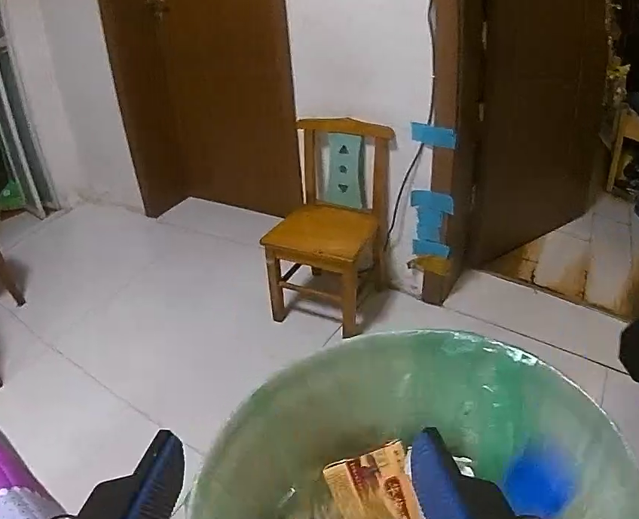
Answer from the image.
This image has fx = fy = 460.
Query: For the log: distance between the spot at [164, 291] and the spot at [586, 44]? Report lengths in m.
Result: 1.68 m
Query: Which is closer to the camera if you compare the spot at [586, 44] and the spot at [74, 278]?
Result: the spot at [586, 44]
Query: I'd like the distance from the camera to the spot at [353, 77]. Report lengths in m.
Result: 1.13 m
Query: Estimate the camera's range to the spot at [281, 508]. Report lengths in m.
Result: 0.24 m
